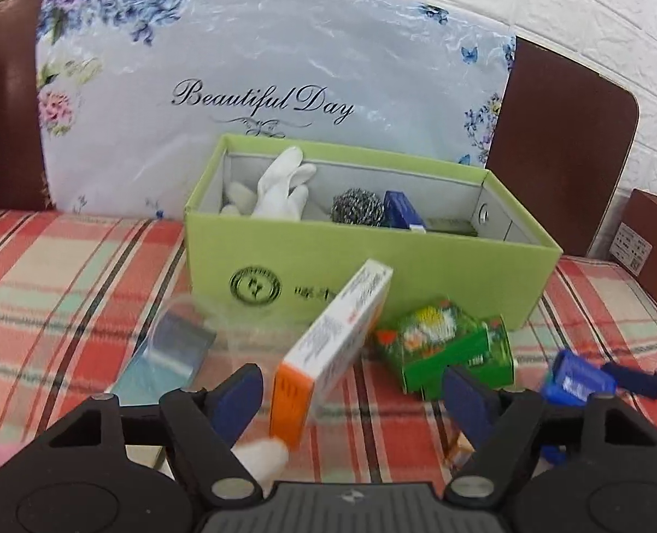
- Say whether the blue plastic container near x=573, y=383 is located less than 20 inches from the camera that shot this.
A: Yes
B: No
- A
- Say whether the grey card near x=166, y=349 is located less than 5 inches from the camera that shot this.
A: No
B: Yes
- A
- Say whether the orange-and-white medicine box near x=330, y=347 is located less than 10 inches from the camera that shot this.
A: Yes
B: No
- A
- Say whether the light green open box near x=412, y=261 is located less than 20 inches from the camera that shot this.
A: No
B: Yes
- B
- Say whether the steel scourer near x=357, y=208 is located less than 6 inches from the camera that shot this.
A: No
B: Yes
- A
